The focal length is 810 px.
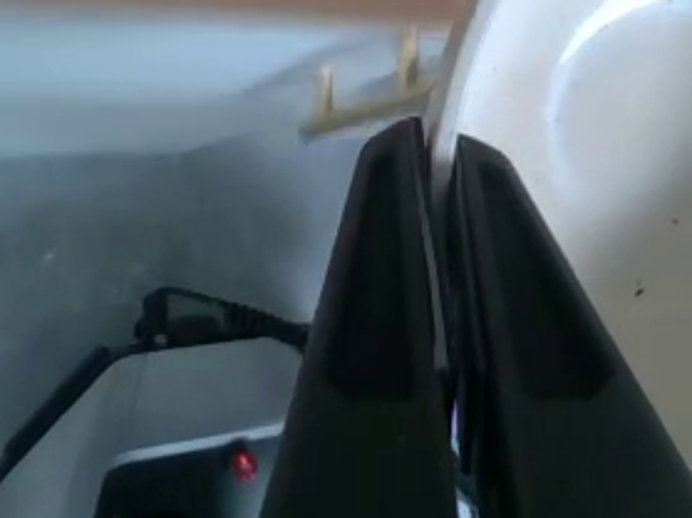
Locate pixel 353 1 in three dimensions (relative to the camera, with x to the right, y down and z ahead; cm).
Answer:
(0.2, -6.7, 20.6)

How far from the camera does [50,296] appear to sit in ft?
2.948

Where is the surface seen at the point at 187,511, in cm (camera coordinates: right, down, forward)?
(-15.5, 24.7, 82.6)

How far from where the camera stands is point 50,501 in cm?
79.6

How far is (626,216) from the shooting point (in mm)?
154

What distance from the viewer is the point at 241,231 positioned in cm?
98.1

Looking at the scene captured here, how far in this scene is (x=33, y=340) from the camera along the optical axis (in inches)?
35.40

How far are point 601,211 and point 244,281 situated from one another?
0.861 meters

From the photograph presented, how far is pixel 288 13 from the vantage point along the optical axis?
200 millimetres

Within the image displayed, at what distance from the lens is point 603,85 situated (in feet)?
0.484

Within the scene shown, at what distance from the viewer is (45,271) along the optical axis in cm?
89.1

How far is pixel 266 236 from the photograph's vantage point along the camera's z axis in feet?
3.267

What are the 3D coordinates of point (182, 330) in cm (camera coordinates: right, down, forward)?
(-17.9, 7.7, 91.2)

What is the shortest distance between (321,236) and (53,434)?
38.3cm

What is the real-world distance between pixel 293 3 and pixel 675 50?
94 mm
